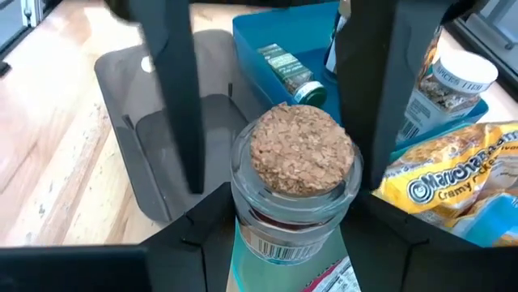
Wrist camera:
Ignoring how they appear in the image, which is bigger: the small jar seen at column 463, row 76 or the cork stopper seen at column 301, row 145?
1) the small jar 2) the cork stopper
1

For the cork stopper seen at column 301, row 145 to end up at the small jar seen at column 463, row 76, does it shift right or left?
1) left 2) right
2

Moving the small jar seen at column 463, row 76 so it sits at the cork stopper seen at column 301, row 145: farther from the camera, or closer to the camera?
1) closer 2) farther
1

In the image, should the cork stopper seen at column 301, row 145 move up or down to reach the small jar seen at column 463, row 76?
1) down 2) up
2

